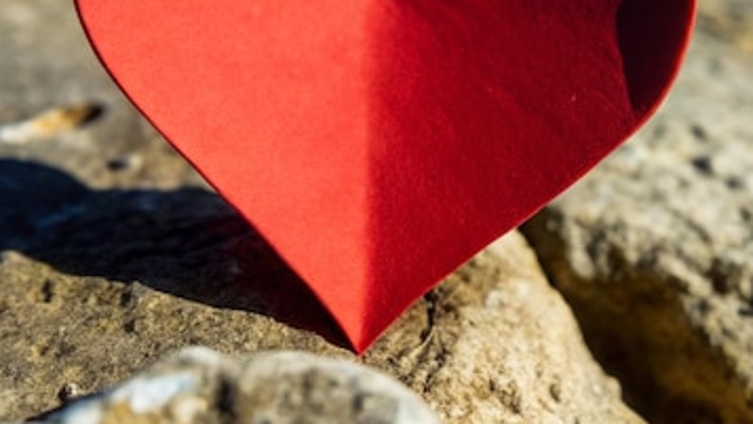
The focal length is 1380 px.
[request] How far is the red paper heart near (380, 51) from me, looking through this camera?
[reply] about 17.1 centimeters
